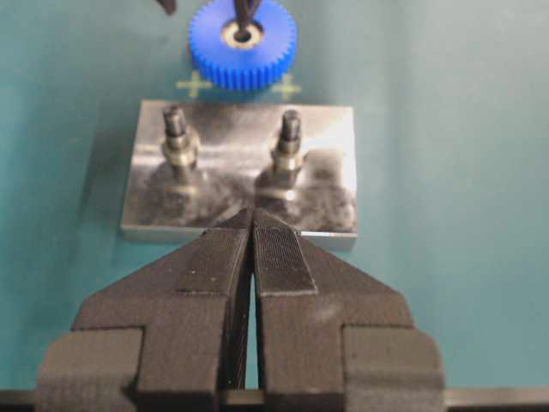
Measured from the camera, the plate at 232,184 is 35.8 centimeters away.
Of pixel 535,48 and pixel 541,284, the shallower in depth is pixel 541,284.
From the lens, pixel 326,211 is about 35.0 centimeters away.
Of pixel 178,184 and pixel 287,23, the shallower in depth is pixel 178,184.
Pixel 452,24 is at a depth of 45.3 centimeters.
